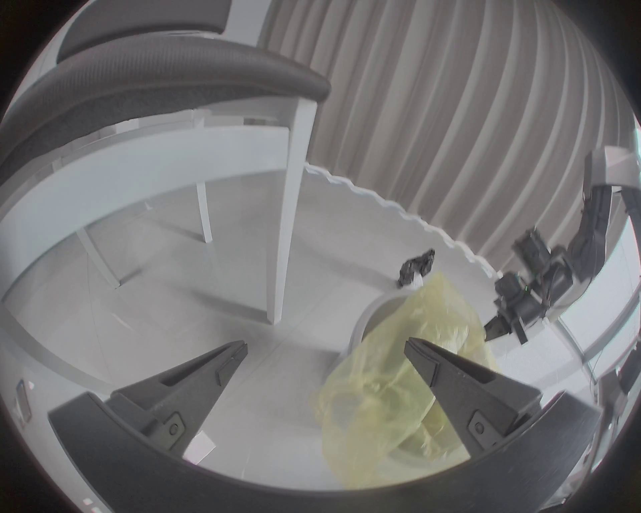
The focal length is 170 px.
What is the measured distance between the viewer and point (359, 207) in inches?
40.20

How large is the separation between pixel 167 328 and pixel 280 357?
287 millimetres

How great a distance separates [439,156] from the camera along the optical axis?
83.1 cm

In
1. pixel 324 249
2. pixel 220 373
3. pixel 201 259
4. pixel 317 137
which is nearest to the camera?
pixel 220 373

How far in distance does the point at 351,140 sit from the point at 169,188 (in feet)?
4.454

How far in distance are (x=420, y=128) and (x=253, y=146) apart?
4.005 ft

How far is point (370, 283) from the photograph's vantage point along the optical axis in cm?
58.1

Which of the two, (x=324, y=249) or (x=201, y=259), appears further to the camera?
(x=324, y=249)

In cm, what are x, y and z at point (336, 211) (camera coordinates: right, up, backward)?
(8.5, 24.7, -90.5)

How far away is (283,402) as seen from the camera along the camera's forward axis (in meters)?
0.281

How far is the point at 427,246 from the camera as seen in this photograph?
2.927ft

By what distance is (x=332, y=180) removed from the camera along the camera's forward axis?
4.222 ft

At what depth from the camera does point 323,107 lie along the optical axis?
105.3 centimetres

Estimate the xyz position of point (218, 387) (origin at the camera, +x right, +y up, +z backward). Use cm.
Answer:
(-5.0, -6.3, -6.4)

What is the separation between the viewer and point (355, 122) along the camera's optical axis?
1.021 metres

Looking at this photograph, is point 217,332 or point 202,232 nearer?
point 217,332

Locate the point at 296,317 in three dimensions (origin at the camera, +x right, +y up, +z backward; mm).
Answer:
(-61, -154, -430)

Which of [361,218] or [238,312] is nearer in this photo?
[238,312]

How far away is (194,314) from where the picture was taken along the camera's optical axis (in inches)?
14.09

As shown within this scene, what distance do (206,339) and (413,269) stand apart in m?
0.613

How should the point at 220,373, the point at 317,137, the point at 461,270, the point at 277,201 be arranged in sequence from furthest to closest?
1. the point at 317,137
2. the point at 461,270
3. the point at 277,201
4. the point at 220,373

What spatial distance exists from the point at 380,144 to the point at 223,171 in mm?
1252

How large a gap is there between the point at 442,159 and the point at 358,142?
60.9cm
